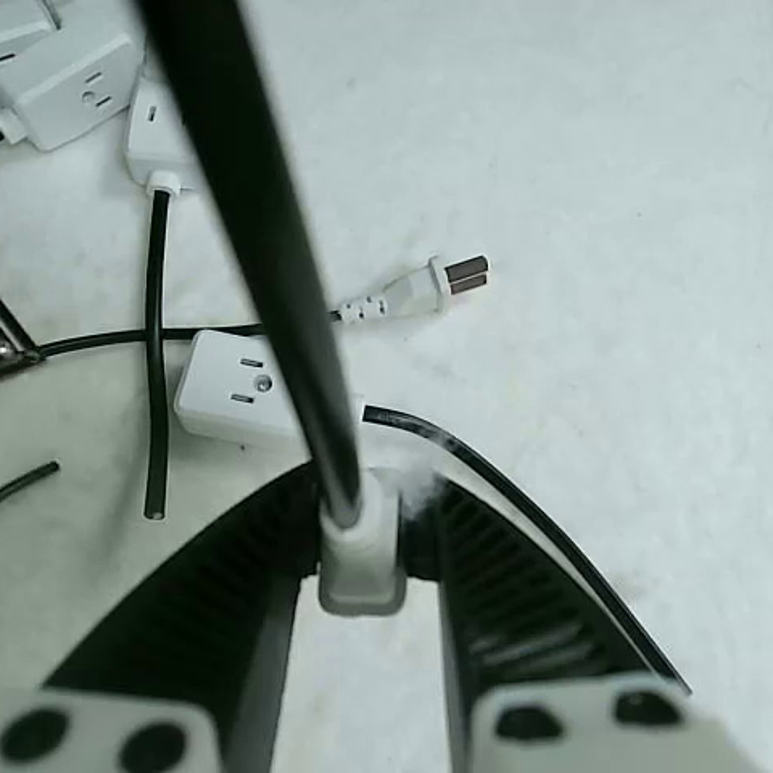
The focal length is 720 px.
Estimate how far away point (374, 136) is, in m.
0.281
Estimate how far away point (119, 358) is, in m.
0.237
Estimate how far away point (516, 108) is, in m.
0.293
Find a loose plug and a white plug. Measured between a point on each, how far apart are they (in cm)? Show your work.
Loose plug: pixel (430, 287), depth: about 24.1 cm
White plug: pixel (361, 564), depth: about 11.7 cm
Gap across the image: about 6.4 cm
Depth gap = 24.1 - 11.7 = 12.4 cm
Straight-line distance = sqrt(gap across the image^2 + depth gap^2) = sqrt(6.4^2 + 12.4^2) = 14.0 cm
